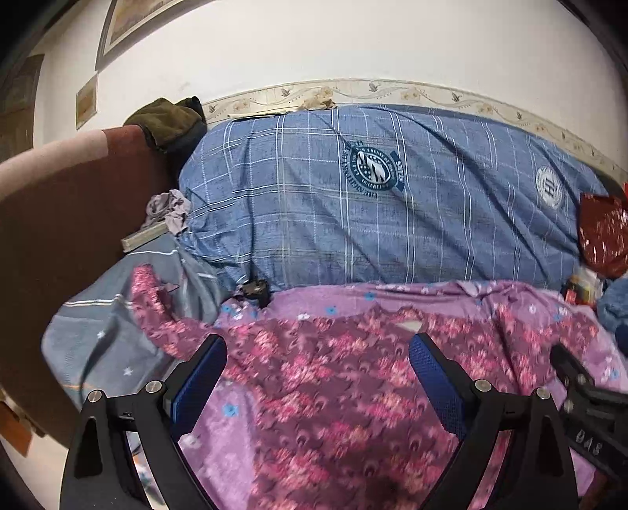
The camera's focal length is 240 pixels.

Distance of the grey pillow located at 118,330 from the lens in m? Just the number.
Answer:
0.314
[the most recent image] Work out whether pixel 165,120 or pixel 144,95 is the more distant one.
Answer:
pixel 144,95
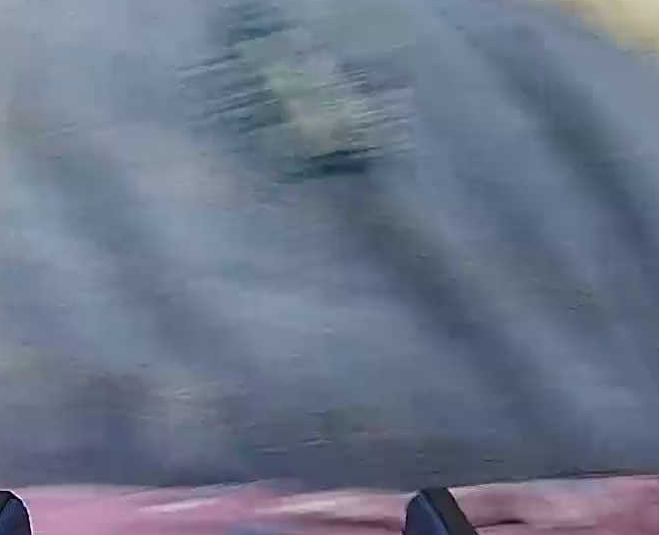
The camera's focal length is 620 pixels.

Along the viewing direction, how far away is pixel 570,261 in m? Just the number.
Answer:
0.325
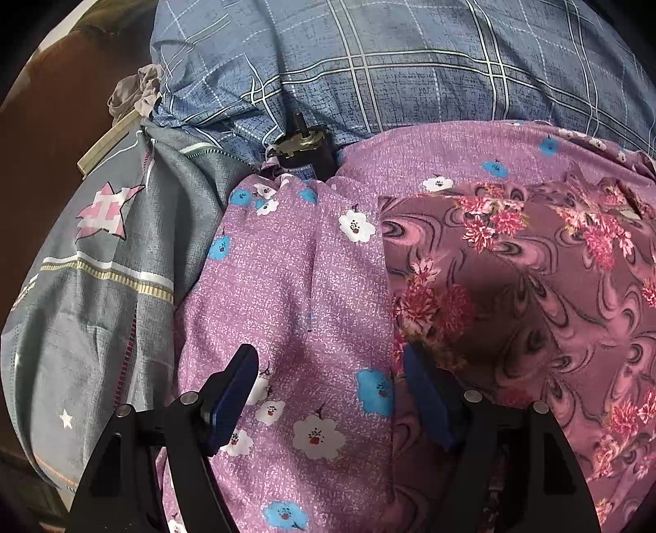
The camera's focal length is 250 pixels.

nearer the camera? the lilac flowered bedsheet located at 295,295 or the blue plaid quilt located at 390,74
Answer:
lilac flowered bedsheet
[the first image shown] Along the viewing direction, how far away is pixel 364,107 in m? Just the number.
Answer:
0.550
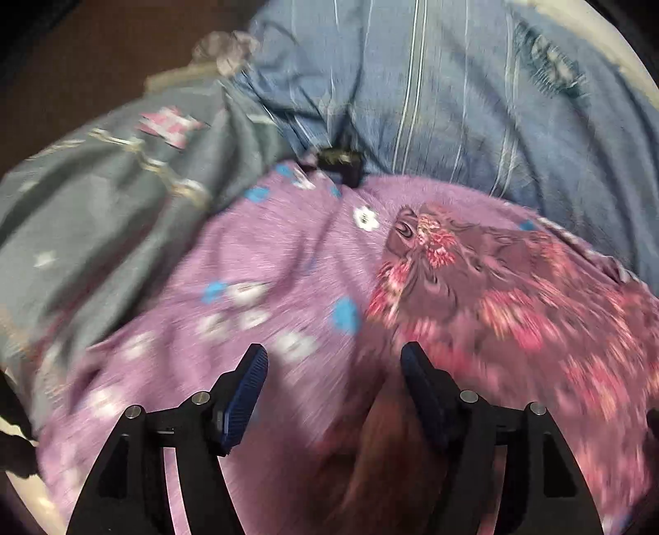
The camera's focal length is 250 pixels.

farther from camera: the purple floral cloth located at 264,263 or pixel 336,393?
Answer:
purple floral cloth located at 264,263
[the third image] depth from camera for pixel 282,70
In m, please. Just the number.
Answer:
0.187
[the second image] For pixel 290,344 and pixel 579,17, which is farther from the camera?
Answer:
pixel 579,17
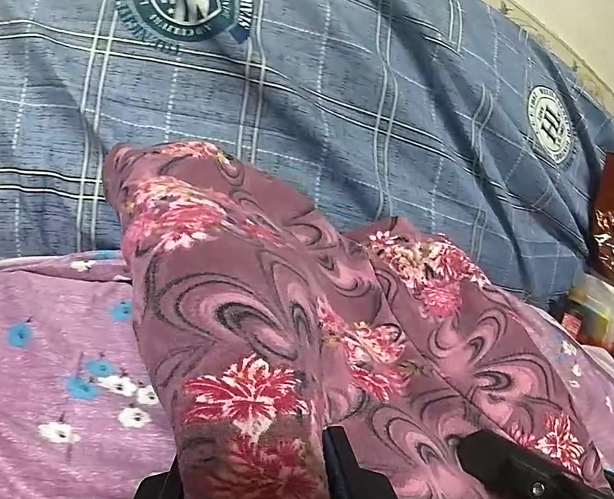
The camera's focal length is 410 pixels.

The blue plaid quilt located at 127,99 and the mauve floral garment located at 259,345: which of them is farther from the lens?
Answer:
blue plaid quilt
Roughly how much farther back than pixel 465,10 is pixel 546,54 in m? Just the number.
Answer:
0.078
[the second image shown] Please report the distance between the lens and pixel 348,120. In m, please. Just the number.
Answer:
0.284
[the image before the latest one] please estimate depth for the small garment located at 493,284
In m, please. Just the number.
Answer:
0.136
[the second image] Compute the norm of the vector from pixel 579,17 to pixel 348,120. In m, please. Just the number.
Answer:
0.187
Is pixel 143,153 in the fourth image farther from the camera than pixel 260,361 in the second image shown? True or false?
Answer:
false
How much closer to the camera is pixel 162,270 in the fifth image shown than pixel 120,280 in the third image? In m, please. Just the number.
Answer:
0.023
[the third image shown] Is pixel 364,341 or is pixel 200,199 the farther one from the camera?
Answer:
pixel 200,199
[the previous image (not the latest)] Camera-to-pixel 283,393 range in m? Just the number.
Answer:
0.095
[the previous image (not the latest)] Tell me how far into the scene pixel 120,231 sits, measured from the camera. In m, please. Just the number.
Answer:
0.118
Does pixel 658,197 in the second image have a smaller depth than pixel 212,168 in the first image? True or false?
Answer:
true
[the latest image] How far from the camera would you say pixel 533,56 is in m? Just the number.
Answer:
0.521
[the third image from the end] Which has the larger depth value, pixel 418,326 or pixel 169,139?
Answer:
pixel 169,139
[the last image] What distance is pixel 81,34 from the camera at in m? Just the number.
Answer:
0.293
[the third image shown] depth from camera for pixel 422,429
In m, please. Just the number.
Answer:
0.092
